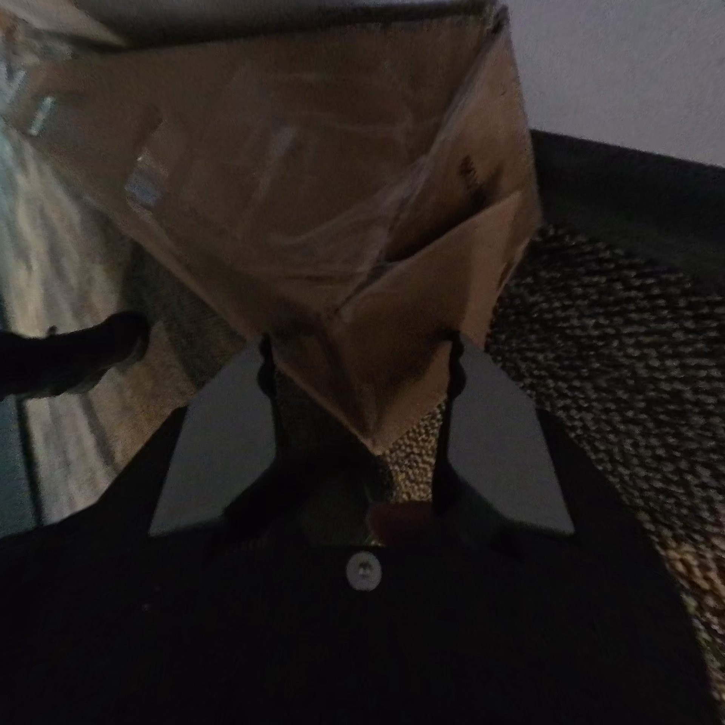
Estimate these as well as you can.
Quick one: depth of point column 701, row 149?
approx. 10.4 cm
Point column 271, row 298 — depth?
approx. 11.4 cm
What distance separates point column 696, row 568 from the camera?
approx. 15.8 cm
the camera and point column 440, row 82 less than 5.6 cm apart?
nope
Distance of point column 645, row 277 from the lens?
approx. 16.2 cm
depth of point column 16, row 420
approx. 240.3 cm
